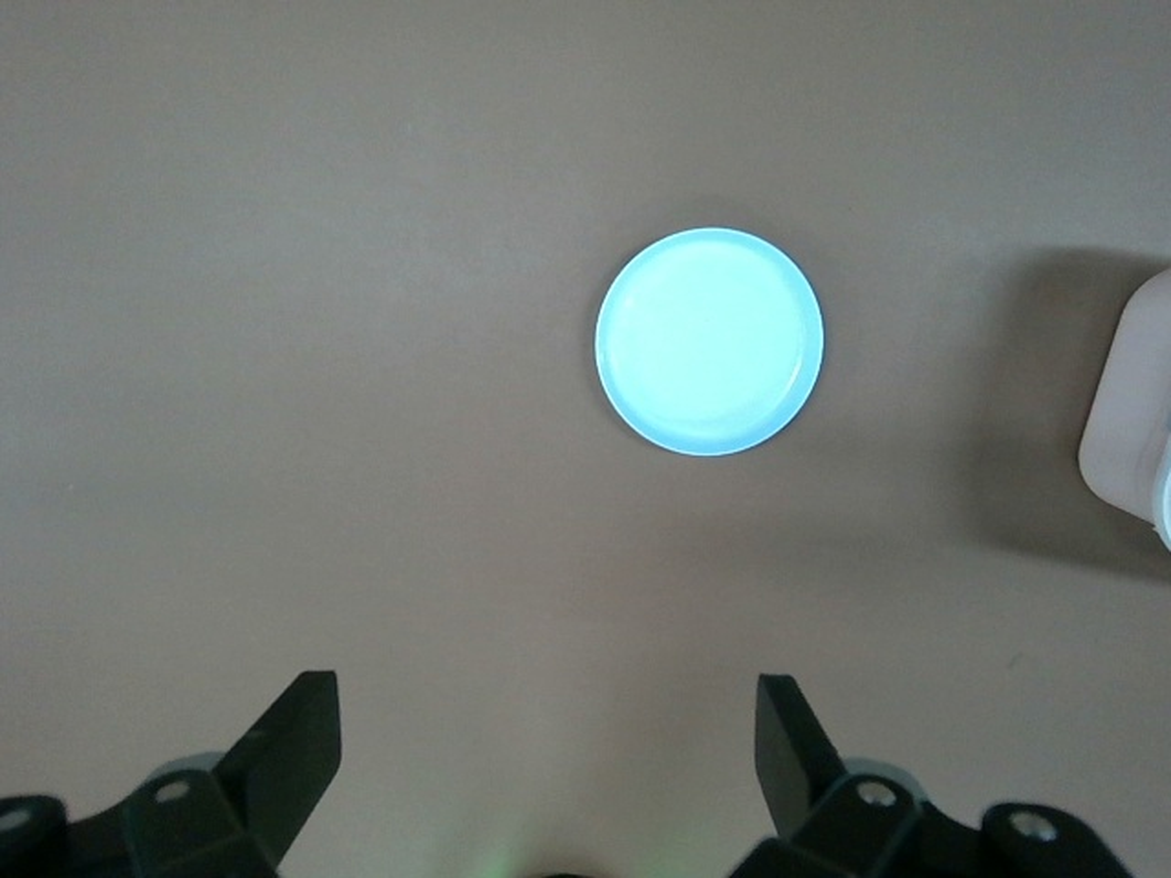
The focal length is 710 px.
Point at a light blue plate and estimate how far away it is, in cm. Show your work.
Pixel: (709, 339)
Opposite edges: (595, 342), (822, 342)
Size in the image = 822 - 595 = 227 px
Physical size ~ 18.6 cm
Depth = focal length * physical size / size in the image = 710 * 18.6 / 227 = 58.2 cm
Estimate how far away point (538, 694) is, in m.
0.666
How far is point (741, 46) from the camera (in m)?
0.561
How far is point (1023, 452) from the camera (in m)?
0.597
